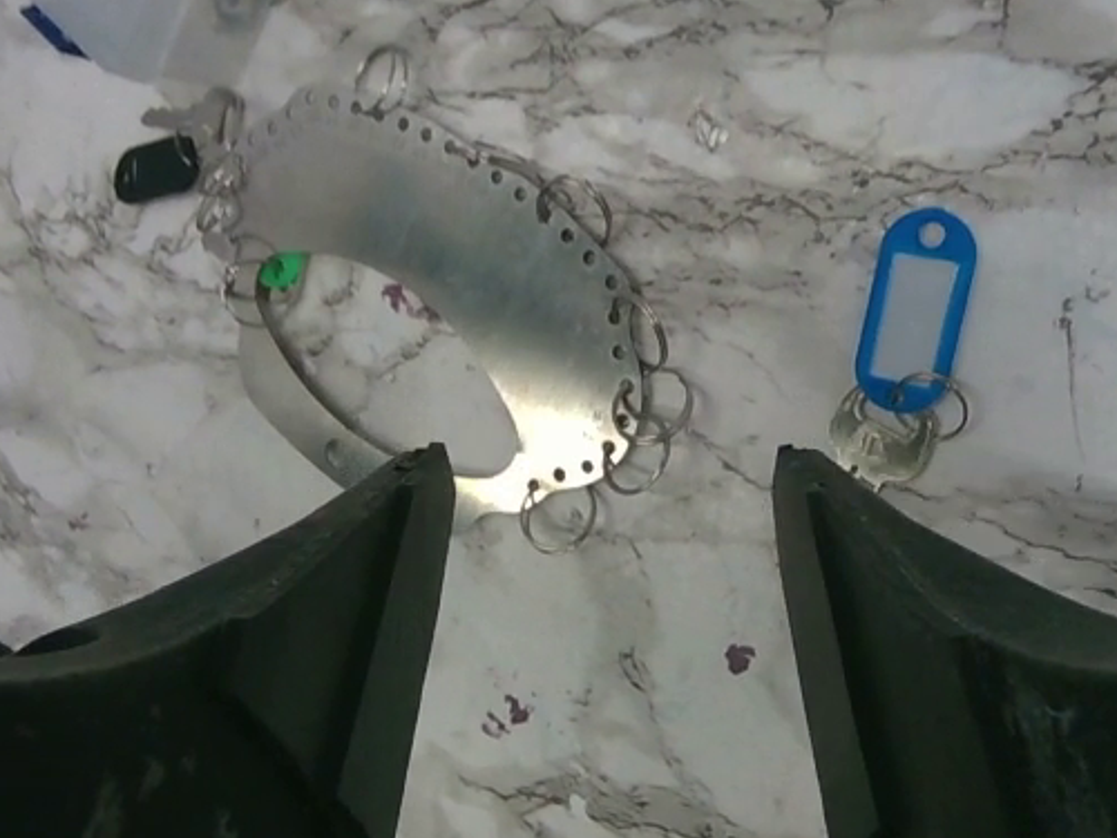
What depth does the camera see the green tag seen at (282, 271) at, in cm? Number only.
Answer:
29.6
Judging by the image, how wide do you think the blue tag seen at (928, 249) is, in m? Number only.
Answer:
0.021
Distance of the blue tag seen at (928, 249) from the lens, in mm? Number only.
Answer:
206
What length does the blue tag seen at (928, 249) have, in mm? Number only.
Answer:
49
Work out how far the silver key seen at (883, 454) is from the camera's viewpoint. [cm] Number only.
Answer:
21.5
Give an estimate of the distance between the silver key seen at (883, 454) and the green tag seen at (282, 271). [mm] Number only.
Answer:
205
